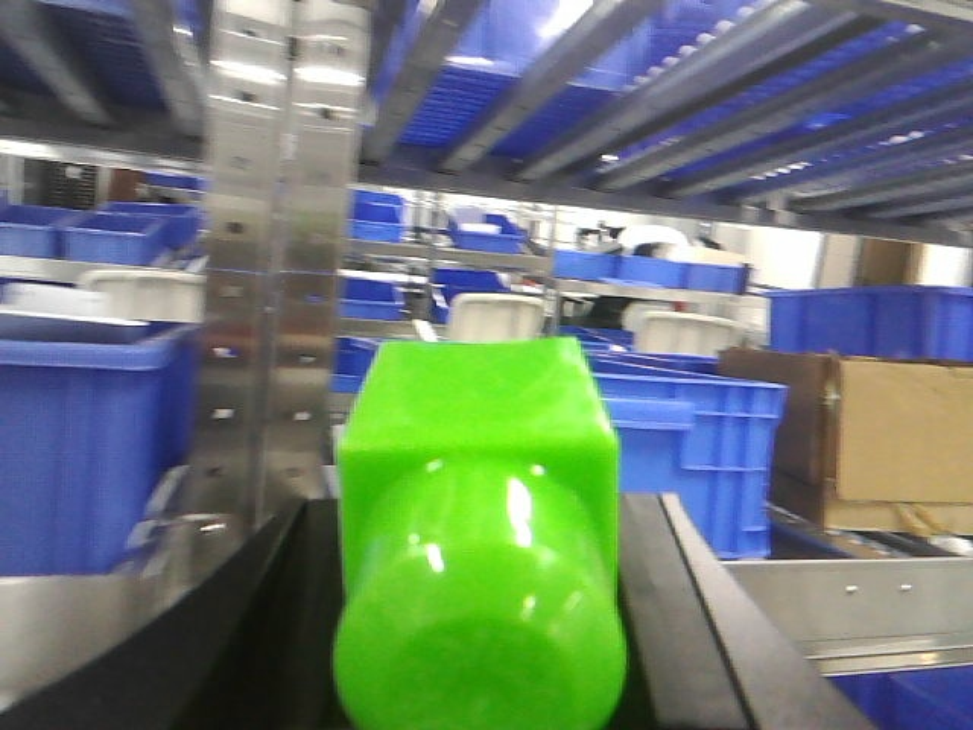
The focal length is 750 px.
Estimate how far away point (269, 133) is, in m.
0.565
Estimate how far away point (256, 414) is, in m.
0.604
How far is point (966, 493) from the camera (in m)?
0.779
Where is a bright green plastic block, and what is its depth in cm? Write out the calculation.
Location: (475, 441)
Opposite edges: (341, 533), (618, 533)
Apparent span = 618 - 341 = 277 px
Real span: about 3.2 cm
Distance from the camera = focal length * real span / apparent span = 750 * 3.2 / 277 = 8.7 cm
